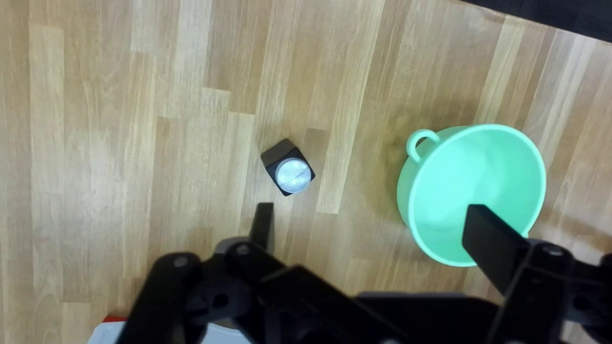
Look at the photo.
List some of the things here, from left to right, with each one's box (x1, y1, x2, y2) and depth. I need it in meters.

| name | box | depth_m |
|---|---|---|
| black cube with silver disc | [261, 139, 315, 196] | 0.304 |
| mint green bowl | [397, 124, 546, 267] | 0.410 |

